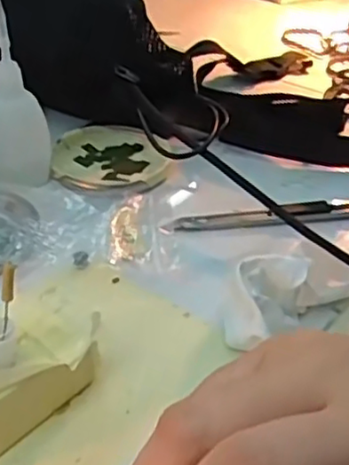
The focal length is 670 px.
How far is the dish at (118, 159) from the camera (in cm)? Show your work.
Endpoints: (51, 161), (171, 161)
Real size ≈ 8.1 cm
Size in pixels = 171 − 51 = 120 px
Depth = focal length × real size / size in pixels = 670 × 8.1 / 120 = 45.2 cm
